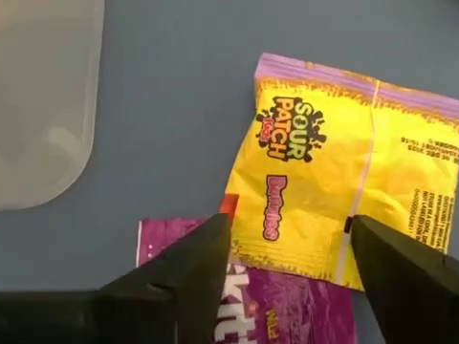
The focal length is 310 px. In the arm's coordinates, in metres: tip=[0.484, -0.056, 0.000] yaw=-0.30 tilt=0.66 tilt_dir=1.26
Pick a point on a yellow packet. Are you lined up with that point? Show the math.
Yellow packet: pixel (348, 167)
Where the gripper would land, going straight down: (294, 226)
Offset right in the image ≈ 0.018 m
Offset up in the image ≈ 0.019 m
Image right, in the arm's axes = (cos(yaw), sin(yaw)) = (cos(-0.30), sin(-0.30)) = (0.955, -0.296)
Image up, in the arm's axes = (-sin(yaw), cos(yaw)) = (0.296, 0.955)
Move = offset right · image right + offset up · image up = 0.018 · (0.955, -0.296) + 0.019 · (0.296, 0.955) = (0.023, 0.013) m
Target = tip + move = (0.484, -0.056) + (0.023, 0.013) = (0.507, -0.043) m
Distance to move = √(0.023² + 0.013²) = 0.026 m
Lined up (within 0.02 m)? 0.026 ≥ 0.02, so no
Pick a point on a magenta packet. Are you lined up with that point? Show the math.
Magenta packet: pixel (273, 306)
Where the gripper would land, going straight down: (294, 226)
Offset right in the image ≈ -0.007 m
Offset up in the image ≈ -0.025 m
Image right, in the arm's axes = (cos(yaw), sin(yaw)) = (cos(-0.30), sin(-0.30)) = (0.955, -0.296)
Image up, in the arm's axes = (-sin(yaw), cos(yaw)) = (0.296, 0.955)
Move = offset right · image right + offset up · image up = -0.007 · (0.955, -0.296) + (-0.025) · (0.296, 0.955) = (-0.014, -0.022) m
Target = tip + move = (0.484, -0.056) + (-0.014, -0.022) = (0.470, -0.078) m
Distance to move = √((-0.014)² + (-0.022)²) = 0.026 m
Lined up (within 0.02 m)? 0.026 ≥ 0.02, so no
